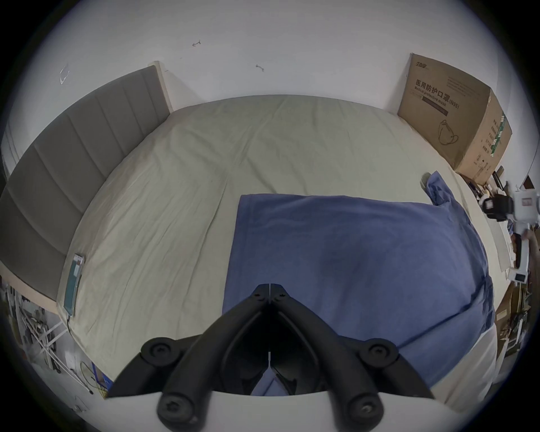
- How far away does the point at (155,219) sit from the point where this was shot, in centimetres? Answer in a sentence.
- The distance between the lens and the point at (155,219) is 25.8 cm.
- The point at (257,283) and the point at (137,218): how much farther off is the second one, in centimetres? Answer in a sentence.
- Seen from the camera, the point at (137,218) lies further off than the point at (257,283) by about 7.1 cm.
- I want to know how far the point at (338,155) is from the camera. (in centimetres) Answer in a sentence.
- Along the camera's viewing axis, the point at (338,155) is 34.9 cm out.
- At what distance from the camera does the point at (252,254) appear, in centimetres? Answer in a sentence.
- In camera coordinates, the point at (252,254) has a depth of 21.5 cm.
- Can you tell how far the point at (321,127) is from the camera, in centimetres? Answer in a sentence.
- The point at (321,127) sits 44.1 cm from the camera.
- How far is the point at (347,94) from me, looking through this camera, in centimetres? Answer in a sentence.
- Seen from the camera, the point at (347,94) lies at a depth of 69.9 cm.
